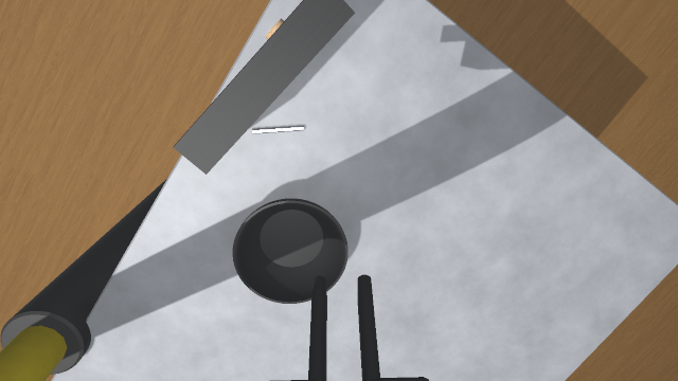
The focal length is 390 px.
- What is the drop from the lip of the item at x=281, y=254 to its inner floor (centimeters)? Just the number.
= 3.9
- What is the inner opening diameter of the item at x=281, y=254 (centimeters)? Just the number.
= 11.9
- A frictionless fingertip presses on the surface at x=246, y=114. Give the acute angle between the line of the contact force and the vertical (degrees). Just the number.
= 0
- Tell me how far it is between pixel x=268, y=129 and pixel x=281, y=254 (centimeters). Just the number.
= 15.0
